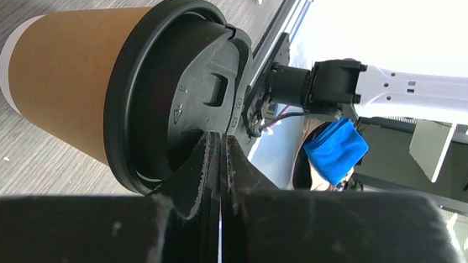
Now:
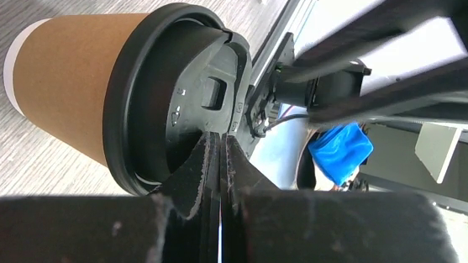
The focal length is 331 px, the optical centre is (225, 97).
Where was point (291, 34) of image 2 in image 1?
[286, 35]
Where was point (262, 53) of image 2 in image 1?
[258, 53]
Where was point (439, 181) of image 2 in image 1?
[433, 180]
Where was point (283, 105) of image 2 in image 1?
[279, 105]
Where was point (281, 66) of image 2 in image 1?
[276, 66]
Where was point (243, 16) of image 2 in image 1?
[239, 16]
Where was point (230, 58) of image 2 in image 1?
[232, 54]
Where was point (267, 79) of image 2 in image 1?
[263, 79]
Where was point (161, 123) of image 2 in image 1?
[163, 120]
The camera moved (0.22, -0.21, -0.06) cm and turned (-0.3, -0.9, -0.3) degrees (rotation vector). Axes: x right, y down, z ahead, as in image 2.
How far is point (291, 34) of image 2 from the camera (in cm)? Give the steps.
Same point in image 1: (286, 35)
Lens distortion: small
Without the rotation = (286, 35) rotated by (0.3, 0.9, 0.3) degrees = (292, 33)
Disparity in x = 292 - 291 = 1 px, too small to triangulate
Estimated depth ~ 57.2 cm
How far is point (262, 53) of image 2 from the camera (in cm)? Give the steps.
Same point in image 1: (258, 53)
Lens distortion: small
Without the rotation = (258, 53) rotated by (0.3, 0.9, 0.3) degrees = (264, 51)
Disparity in x = 264 - 262 = 2 px, too small to triangulate
Estimated depth ~ 49.9 cm
